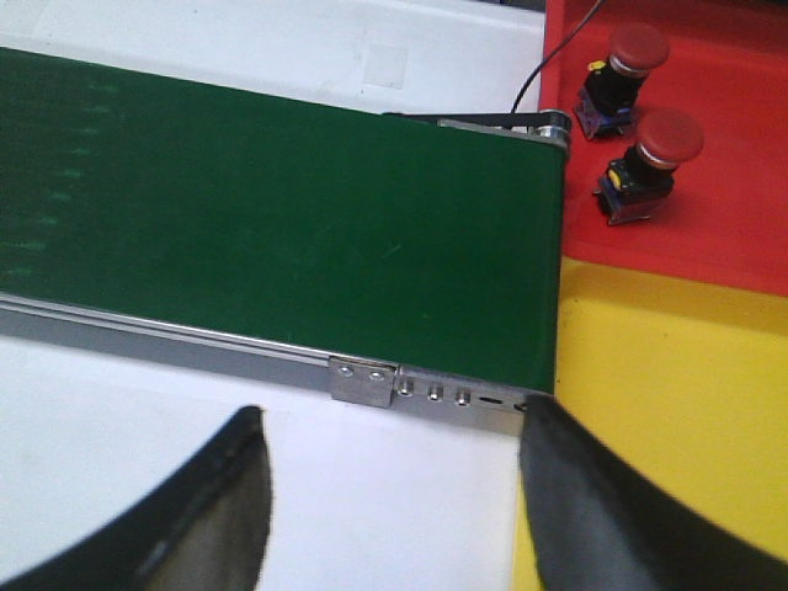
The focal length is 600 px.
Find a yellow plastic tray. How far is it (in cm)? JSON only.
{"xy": [674, 363], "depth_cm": 37.3}
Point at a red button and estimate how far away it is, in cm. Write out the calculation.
Pixel: (642, 48)
Opposite edges: (611, 46), (669, 46)
Span in pixels = 669 - 611 = 58 px
True span ≈ 3.7 cm
Distance = focal length · true span / span in pixels = 600 · 3.7 / 58 = 38.3 cm
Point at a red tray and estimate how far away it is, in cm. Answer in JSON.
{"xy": [720, 228], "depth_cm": 42.0}
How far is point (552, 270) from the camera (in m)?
0.32
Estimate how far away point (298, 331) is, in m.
0.30
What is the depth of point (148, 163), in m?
0.33
